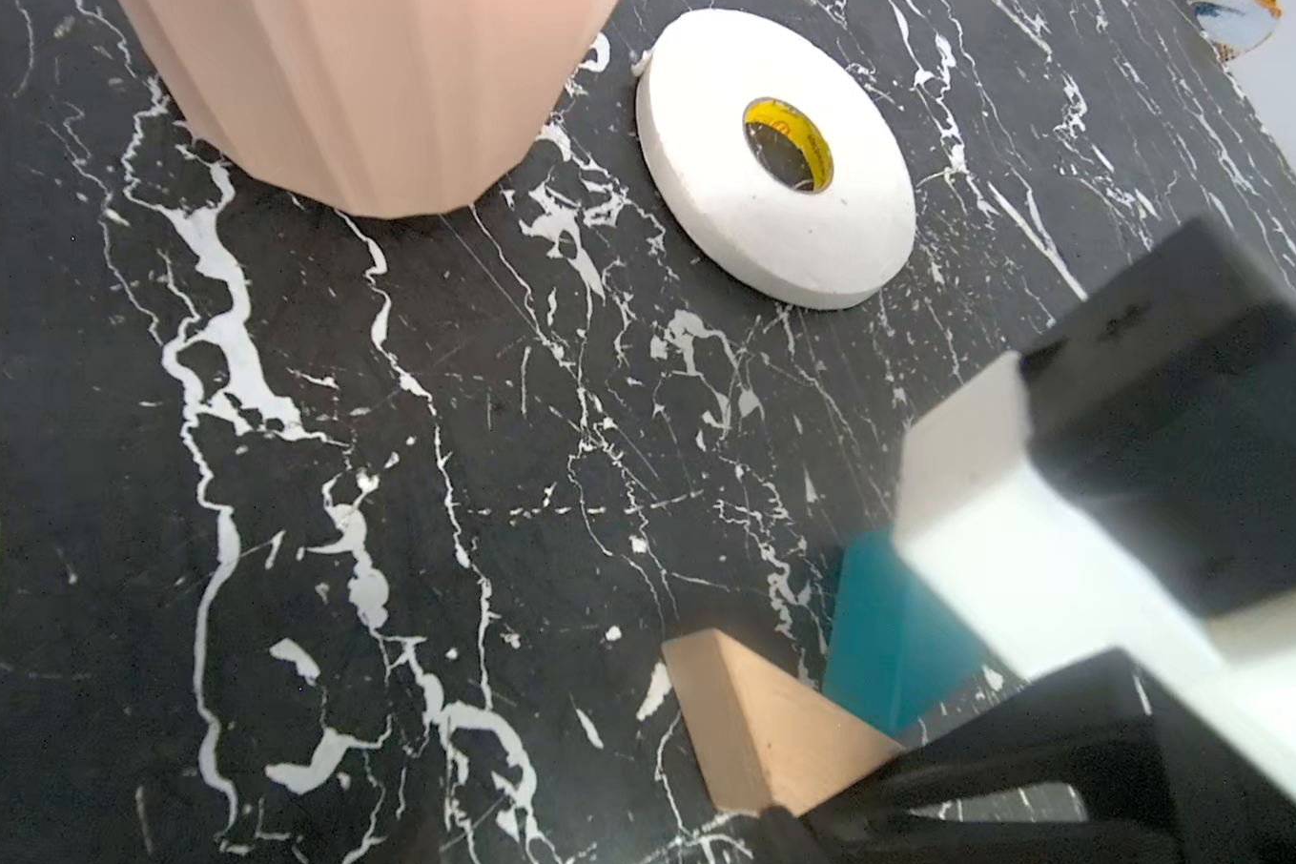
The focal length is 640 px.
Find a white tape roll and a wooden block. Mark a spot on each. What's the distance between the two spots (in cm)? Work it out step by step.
White tape roll: pixel (730, 78), depth ~ 23.9 cm
Wooden block: pixel (782, 746), depth ~ 14.3 cm
Difference in the image plane ~ 19.5 cm
Depth difference = 23.9 - 14.3 = 9.6 cm
Total distance = sqrt(difference in the image plane**2 + depth difference**2) = sqrt(19.5**2 + 9.6**2) = 21.7 cm
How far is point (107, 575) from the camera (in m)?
0.13
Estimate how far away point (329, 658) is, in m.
0.14
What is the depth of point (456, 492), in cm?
16.3
